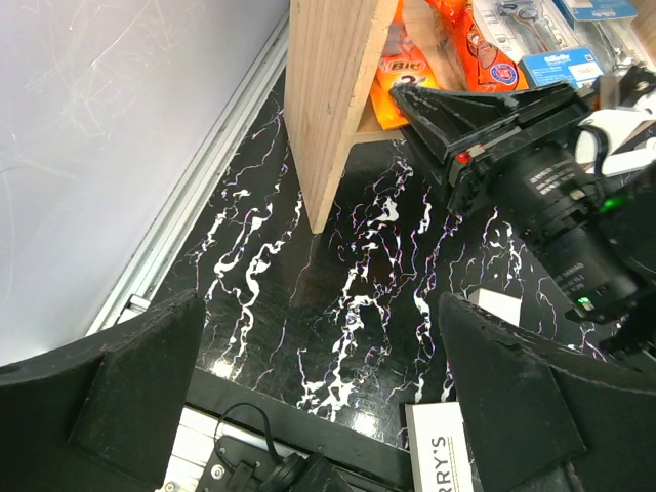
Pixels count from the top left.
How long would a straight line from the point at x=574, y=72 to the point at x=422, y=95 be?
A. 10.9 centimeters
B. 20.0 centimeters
B

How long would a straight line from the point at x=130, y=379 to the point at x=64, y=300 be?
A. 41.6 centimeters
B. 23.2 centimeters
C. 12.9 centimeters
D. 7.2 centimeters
A

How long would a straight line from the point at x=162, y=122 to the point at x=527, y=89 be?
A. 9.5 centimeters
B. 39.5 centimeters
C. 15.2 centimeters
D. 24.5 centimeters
B

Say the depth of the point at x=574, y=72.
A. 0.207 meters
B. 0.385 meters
B

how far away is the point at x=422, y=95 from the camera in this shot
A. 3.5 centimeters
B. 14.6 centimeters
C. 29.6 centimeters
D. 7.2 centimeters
C

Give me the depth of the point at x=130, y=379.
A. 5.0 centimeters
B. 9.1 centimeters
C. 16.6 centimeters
B

